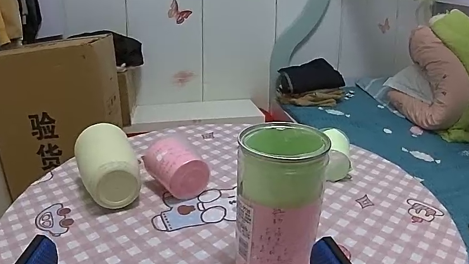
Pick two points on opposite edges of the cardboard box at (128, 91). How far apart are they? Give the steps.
Physical size ~ 27.3 cm
Opposite edges: (128, 67), (128, 125)
Size in pixels = 125 - 67 = 58 px
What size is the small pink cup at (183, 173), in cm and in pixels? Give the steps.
Physical size ~ 8.5 cm
Opposite edges: (153, 143), (201, 191)
Size in pixels = sqrt((201 - 153)**2 + (191 - 143)**2) = 68 px
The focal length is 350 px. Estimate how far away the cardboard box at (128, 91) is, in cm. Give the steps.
Distance = focal length * physical size / size in pixels = 350 * 27.3 / 58 = 164.7 cm
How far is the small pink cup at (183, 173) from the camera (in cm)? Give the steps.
Distance = focal length * physical size / size in pixels = 350 * 8.5 / 68 = 43.8 cm
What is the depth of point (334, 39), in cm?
176.4
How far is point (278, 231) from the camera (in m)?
0.24
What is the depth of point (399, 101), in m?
1.47
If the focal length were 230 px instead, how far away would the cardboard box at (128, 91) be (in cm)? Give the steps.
Distance = focal length * physical size / size in pixels = 230 * 27.3 / 58 = 108.3 cm
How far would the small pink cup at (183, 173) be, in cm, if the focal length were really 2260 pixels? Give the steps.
Distance = focal length * physical size / size in pixels = 2260 * 8.5 / 68 = 282.5 cm
